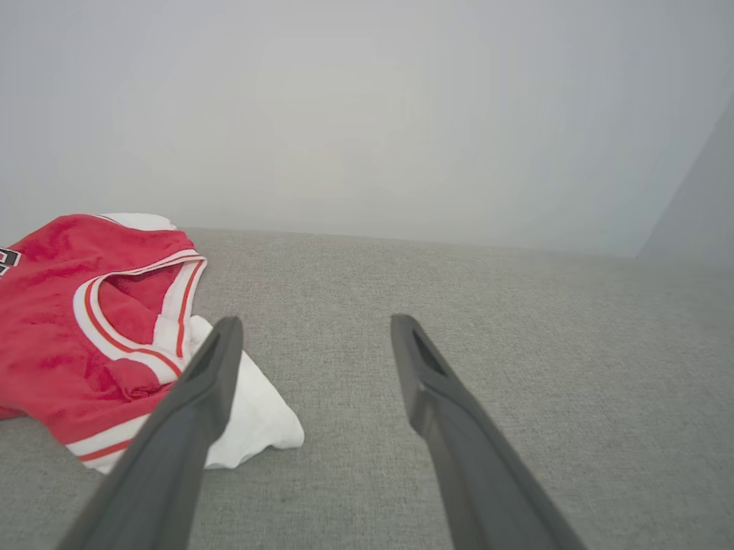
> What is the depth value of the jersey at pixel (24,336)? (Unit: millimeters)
198
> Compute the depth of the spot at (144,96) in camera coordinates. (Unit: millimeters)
460
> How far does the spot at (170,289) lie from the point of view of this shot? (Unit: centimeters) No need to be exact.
30
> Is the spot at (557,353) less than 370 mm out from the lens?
Yes.
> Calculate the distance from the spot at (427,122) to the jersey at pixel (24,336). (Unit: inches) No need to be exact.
20
